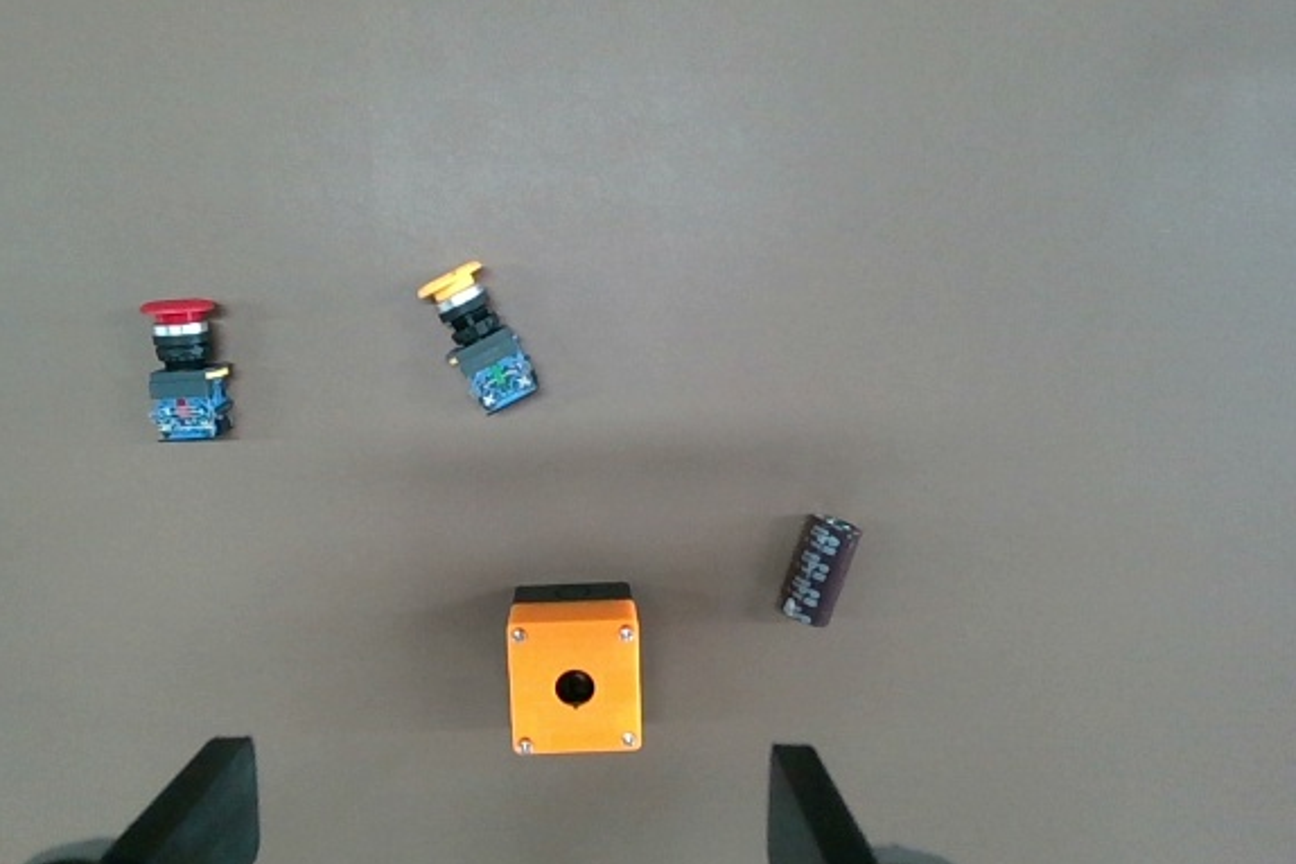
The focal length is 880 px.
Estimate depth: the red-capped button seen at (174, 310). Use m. 0.475 m
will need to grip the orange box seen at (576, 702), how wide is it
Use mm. 72 mm
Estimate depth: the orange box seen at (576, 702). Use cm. 48.5 cm
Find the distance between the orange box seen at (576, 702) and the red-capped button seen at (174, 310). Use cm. 30.9 cm
